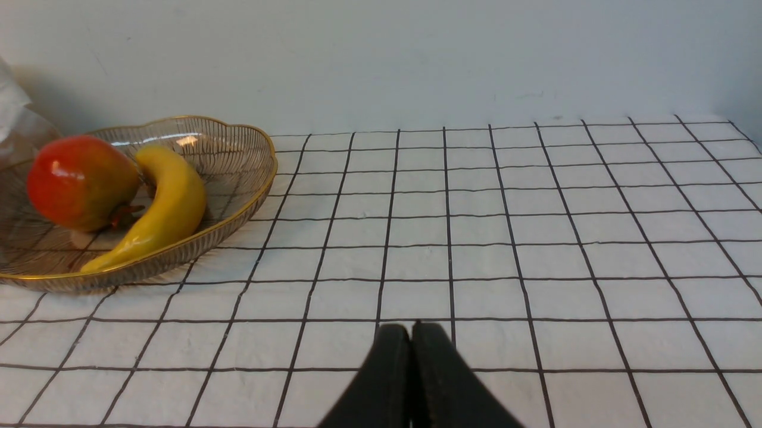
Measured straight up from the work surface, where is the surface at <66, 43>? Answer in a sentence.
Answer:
The surface at <66, 43> is 4.3 in above the work surface.
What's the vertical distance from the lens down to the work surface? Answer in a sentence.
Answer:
The lens's height over the work surface is 10.1 in.
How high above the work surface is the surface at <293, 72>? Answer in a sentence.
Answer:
The surface at <293, 72> is 2.7 in above the work surface.
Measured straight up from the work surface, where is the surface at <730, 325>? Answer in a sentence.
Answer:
The surface at <730, 325> is 0.0 in above the work surface.
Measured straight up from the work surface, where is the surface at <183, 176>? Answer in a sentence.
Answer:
Measured up from the work surface, the surface at <183, 176> is at 1.8 in.
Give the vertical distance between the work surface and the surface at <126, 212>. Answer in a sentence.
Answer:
Relative to the work surface, the height of the surface at <126, 212> is 0.9 in.
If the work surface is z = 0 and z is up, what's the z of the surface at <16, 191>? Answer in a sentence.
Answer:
Measured up from the work surface, the surface at <16, 191> is at 0.9 in.
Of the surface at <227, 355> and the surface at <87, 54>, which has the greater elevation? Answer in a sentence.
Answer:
Of the surface at <227, 355> and the surface at <87, 54>, the surface at <87, 54> is higher.
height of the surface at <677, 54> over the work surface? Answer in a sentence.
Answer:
The surface at <677, 54> is 2.6 in above the work surface.
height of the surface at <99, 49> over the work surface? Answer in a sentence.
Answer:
Relative to the work surface, the height of the surface at <99, 49> is 4.0 in.
